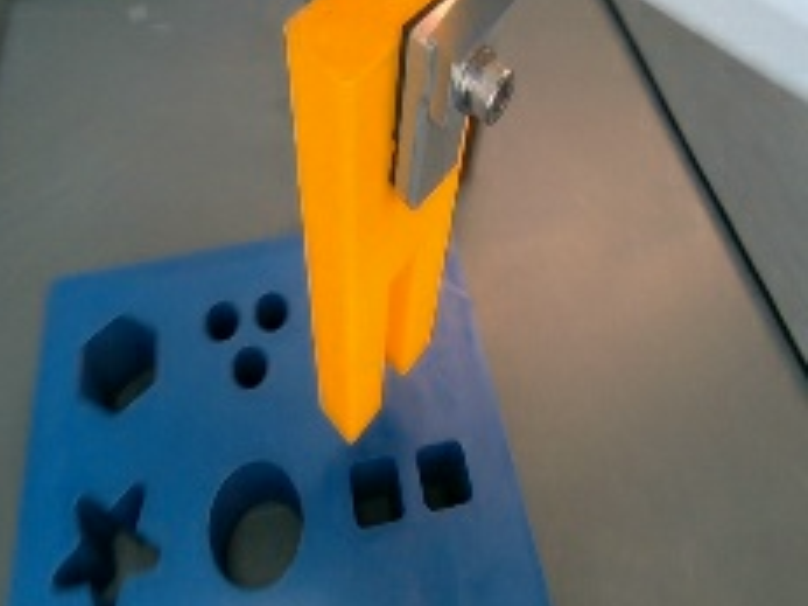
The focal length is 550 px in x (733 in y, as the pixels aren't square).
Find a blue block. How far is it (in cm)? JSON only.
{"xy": [176, 397], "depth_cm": 27.3}
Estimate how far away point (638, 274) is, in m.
0.366
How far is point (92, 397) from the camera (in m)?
0.289
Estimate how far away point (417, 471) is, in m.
0.276
